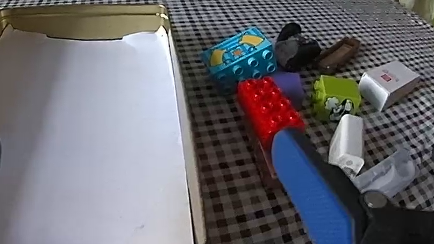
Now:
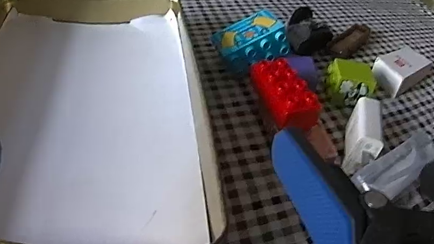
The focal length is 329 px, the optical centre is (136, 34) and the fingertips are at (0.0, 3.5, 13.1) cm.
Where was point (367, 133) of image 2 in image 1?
[349, 150]
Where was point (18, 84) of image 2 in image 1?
[14, 100]
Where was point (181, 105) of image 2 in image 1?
[169, 122]
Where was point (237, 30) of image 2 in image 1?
[225, 48]
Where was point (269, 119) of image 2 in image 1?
[254, 136]
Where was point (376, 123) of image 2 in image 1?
[358, 140]
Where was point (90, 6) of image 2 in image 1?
[84, 23]
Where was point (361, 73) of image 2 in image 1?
[346, 90]
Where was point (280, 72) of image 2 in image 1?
[265, 91]
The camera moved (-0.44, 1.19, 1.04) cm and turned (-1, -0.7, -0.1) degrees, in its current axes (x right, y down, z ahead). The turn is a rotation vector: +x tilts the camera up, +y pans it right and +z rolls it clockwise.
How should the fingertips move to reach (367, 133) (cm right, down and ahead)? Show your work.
Match in image 1: (349, 150)
Lens distortion: too large to triangulate
Depth ≈ 17.1 cm
Right of the camera ≈ 15.4 cm
Down from the camera ≈ 6.5 cm
Offset = (right, down, depth) - fingertips = (15.4, 6.5, 17.1) - (0.0, 3.5, 13.1) = (15.4, 3.0, 4.0) cm
Would closing now pinch that exact spot? no
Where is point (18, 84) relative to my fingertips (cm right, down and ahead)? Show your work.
Match in image 1: (14, 100)
Lens distortion: too large to triangulate
Depth ≈ 27.2 cm
Right of the camera ≈ -10.2 cm
Down from the camera ≈ 4.4 cm
Offset = (right, down, depth) - fingertips = (-10.2, 4.4, 27.2) - (0.0, 3.5, 13.1) = (-10.2, 0.9, 14.1) cm
Would closing now pinch that exact spot? no
